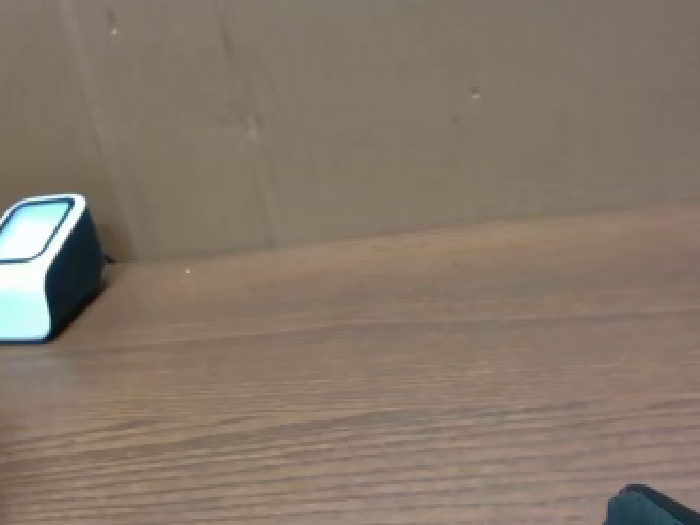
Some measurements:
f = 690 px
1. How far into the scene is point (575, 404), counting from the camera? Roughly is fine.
40 cm
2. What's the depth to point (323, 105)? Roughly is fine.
60 cm
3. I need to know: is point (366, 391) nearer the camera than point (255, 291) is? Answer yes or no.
yes
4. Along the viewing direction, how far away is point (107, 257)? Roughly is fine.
69 cm
